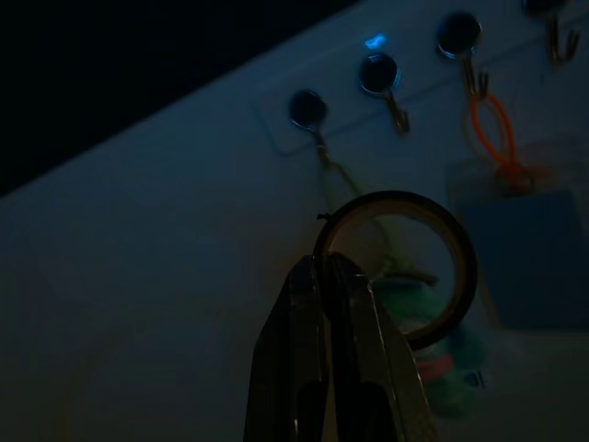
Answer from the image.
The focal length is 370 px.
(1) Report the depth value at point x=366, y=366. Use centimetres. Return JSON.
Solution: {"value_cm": 6.9}
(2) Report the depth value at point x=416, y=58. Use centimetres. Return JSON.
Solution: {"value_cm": 18.9}
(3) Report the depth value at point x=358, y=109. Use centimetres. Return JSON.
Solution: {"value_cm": 19.9}
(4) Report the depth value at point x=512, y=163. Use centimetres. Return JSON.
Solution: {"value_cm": 19.6}
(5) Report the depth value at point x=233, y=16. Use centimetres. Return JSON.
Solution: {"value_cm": 19.4}
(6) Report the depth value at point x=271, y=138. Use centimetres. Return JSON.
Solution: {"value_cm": 20.5}
